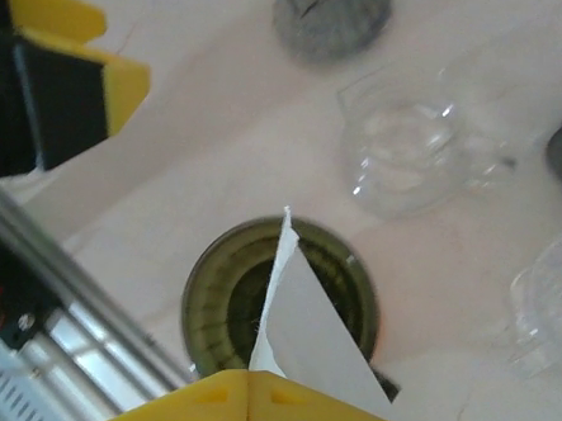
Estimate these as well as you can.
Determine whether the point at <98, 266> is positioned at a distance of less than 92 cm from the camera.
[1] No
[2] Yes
2
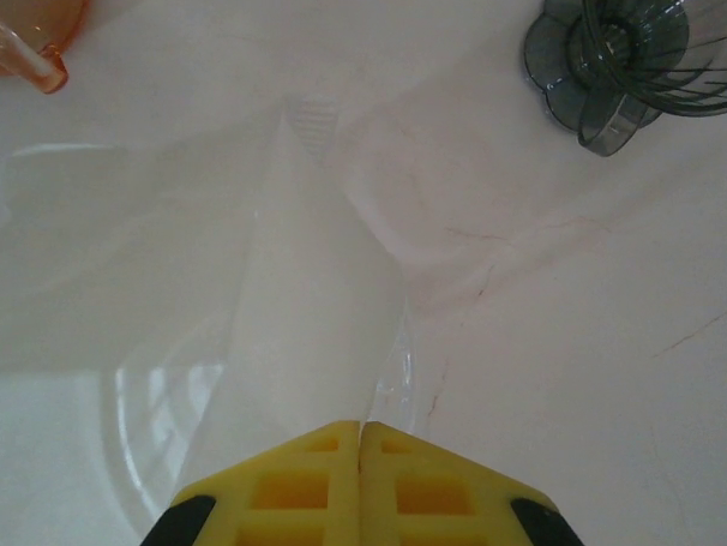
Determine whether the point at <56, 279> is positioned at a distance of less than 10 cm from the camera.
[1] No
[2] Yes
1
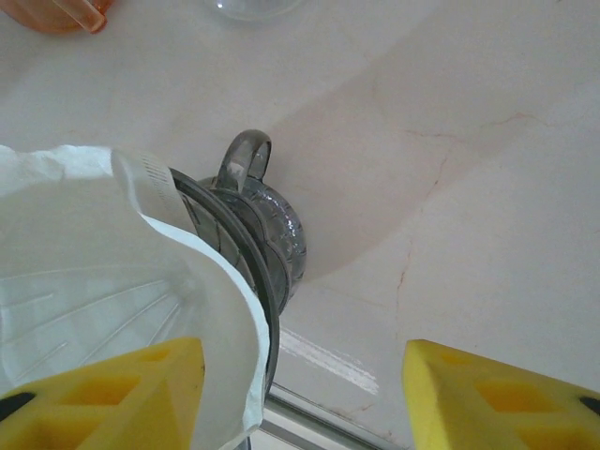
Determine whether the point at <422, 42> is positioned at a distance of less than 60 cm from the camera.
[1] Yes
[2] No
1
